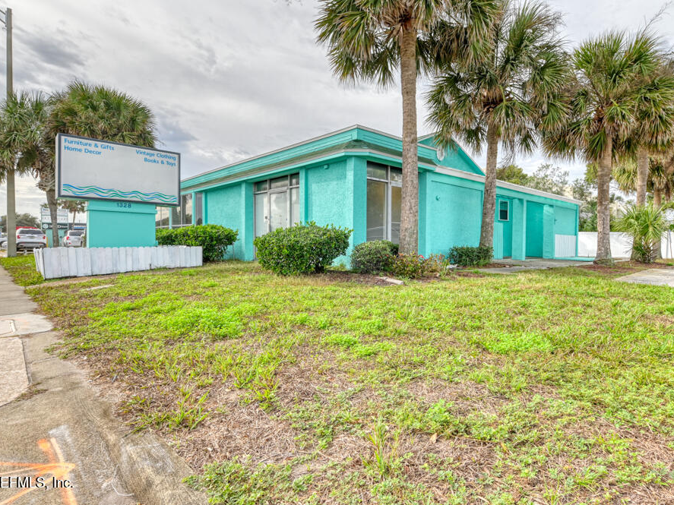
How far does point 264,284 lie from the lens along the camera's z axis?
6799mm

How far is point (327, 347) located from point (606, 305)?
431cm

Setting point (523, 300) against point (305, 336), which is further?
point (523, 300)

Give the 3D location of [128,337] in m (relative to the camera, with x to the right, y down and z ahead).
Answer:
(-2.28, 0.93, 3.66)

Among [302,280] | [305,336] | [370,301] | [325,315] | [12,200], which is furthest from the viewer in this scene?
[12,200]

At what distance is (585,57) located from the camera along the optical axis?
443 inches

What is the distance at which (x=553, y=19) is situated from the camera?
1054cm

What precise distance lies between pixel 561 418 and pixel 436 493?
42.3 inches

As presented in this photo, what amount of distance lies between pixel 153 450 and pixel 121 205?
10.3 metres

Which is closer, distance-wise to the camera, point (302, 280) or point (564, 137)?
point (302, 280)

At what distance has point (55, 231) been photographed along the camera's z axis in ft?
52.7

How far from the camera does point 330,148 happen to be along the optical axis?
9.96 metres

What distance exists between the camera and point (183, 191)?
1614 centimetres

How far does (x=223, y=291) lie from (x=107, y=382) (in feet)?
11.2

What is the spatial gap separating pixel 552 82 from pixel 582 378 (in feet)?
34.4

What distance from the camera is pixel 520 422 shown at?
2070mm

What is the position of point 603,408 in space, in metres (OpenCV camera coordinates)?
(1.68, 0.98, 2.26)

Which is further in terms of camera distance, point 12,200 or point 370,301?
point 12,200

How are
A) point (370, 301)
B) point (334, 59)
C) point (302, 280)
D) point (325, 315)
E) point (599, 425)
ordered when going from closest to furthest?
point (599, 425) < point (325, 315) < point (370, 301) < point (302, 280) < point (334, 59)

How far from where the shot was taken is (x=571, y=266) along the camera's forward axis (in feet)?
39.7

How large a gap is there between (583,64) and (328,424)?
13952mm

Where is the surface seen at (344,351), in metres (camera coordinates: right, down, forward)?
(0.06, 0.92, 3.22)

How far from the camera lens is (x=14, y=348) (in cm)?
340
